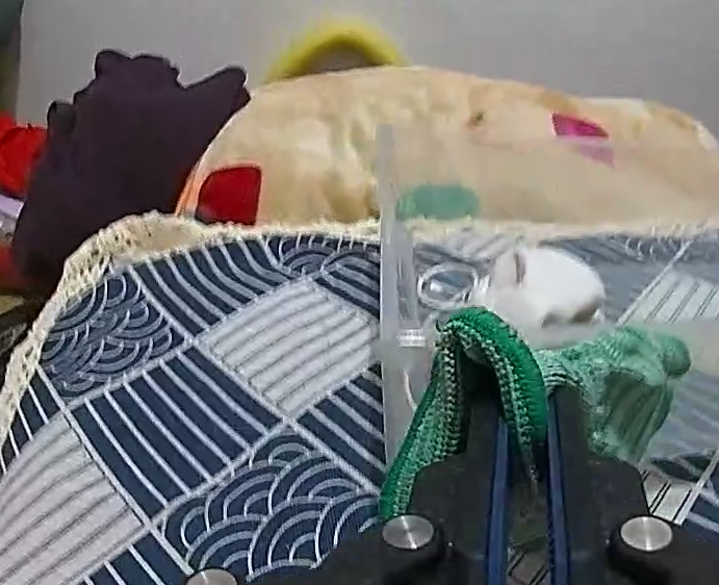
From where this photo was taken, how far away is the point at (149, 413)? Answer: ~26.5 cm
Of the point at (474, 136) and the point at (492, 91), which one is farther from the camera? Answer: The point at (492, 91)
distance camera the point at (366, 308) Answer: ~32.5 cm
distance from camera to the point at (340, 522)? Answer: ~22.0 cm
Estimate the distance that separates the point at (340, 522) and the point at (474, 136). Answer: ~19.8 cm
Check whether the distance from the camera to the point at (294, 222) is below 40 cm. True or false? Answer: False
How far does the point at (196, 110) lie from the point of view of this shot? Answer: ~77.8 cm
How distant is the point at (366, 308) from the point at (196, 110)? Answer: ~55.4 cm
